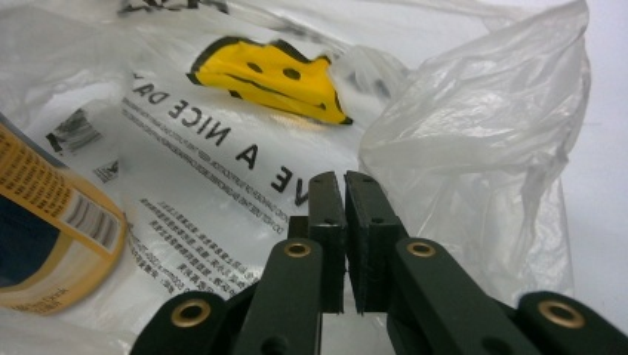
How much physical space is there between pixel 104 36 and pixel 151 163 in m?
0.086

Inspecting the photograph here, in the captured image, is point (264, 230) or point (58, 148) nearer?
point (264, 230)

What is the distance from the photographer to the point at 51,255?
0.398 feet

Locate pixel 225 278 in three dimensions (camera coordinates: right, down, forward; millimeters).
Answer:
(-38, 44, 140)

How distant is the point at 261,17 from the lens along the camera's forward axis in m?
0.190

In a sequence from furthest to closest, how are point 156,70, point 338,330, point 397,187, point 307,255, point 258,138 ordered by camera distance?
point 156,70
point 258,138
point 397,187
point 338,330
point 307,255

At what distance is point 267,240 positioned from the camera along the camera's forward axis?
0.150 meters

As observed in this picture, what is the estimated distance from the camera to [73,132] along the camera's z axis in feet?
0.674

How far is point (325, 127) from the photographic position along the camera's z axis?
0.634 ft

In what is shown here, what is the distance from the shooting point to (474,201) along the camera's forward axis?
148mm

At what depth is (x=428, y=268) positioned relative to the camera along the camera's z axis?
6.5 cm

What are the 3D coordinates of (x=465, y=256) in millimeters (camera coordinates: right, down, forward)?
(61, 32, 127)

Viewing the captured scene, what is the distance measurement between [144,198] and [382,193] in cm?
13.3

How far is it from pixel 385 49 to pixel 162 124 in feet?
0.560

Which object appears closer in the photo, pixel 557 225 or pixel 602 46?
pixel 557 225

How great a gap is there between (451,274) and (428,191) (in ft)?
0.337

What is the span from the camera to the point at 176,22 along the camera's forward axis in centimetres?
19.7
